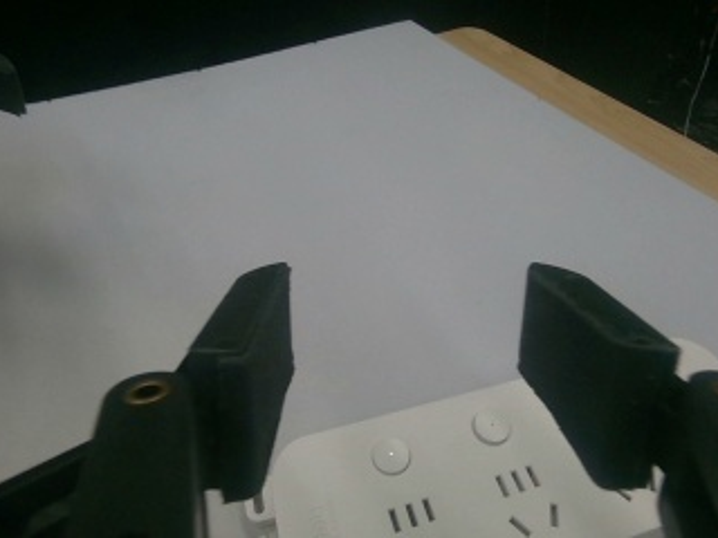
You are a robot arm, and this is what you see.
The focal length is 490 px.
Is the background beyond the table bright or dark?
The background beyond the table is very dark.

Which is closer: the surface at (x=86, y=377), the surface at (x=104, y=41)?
the surface at (x=86, y=377)

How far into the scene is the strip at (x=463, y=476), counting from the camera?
18 cm

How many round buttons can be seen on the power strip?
Two round buttons can be seen on it.

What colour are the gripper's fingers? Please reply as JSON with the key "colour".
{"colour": "black"}

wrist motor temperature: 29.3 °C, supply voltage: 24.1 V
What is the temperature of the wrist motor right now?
The wrist motor is at 29.3 °C.

